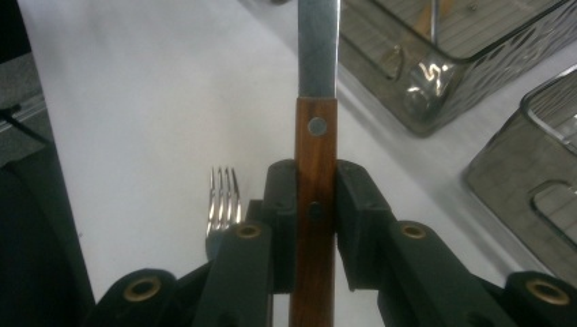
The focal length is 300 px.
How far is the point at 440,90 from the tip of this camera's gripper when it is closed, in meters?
0.110

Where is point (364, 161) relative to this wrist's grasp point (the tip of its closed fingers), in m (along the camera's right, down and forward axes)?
(0.046, -0.010, 0.100)

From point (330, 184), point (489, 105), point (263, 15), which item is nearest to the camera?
point (330, 184)

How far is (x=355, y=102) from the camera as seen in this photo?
235mm

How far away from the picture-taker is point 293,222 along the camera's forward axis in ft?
0.229

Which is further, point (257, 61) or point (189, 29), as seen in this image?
point (189, 29)

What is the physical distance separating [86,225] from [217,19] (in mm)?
224

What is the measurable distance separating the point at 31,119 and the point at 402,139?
1.382m

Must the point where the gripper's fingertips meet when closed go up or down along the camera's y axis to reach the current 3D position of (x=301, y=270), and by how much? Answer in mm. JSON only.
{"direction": "down", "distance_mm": 23}

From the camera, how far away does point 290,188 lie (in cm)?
7.9

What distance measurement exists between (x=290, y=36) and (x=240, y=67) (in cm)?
5.7

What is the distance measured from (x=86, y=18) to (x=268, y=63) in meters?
0.228

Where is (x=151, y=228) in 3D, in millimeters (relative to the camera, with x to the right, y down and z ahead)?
(-96, 45, 209)

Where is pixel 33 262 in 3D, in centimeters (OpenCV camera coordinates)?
(-21.6, 8.3, 24.9)

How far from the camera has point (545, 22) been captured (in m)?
0.161

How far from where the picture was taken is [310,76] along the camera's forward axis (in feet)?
0.282

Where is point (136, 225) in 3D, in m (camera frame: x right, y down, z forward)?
(-0.108, 0.044, 0.212)

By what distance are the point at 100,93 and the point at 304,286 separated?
0.279 metres

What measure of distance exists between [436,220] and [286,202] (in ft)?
0.501

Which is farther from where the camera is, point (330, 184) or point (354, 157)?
point (354, 157)

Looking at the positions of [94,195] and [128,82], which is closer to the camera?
[94,195]

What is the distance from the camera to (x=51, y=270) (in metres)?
0.252

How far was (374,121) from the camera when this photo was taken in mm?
226

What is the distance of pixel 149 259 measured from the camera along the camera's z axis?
200 mm

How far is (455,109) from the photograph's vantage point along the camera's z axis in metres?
0.197

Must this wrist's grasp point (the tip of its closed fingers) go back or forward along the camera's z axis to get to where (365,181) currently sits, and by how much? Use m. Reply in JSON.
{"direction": "back", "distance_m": 0.030}

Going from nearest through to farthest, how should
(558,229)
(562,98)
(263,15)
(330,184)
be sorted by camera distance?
(330,184)
(558,229)
(562,98)
(263,15)
